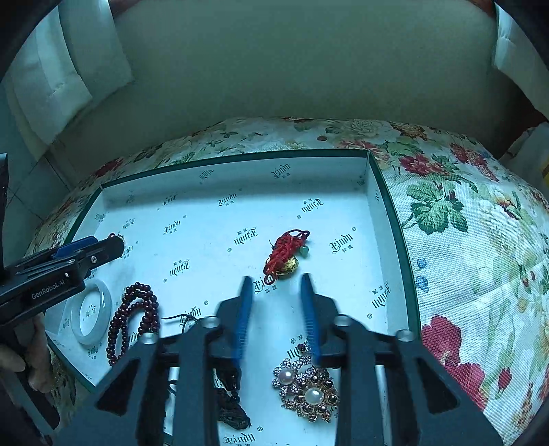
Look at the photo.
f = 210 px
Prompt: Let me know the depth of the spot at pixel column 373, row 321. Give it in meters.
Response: It's about 0.109m away.

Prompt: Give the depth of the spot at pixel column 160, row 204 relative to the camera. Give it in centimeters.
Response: The depth is 20.5cm.

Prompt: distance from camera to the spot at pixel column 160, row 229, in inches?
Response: The spot at pixel column 160, row 229 sits about 7.2in away.

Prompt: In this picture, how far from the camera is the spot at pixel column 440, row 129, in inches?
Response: I'd say 10.9in.

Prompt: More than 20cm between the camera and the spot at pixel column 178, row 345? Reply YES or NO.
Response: NO.

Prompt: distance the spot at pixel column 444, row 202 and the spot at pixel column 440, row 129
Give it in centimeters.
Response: 25.4cm

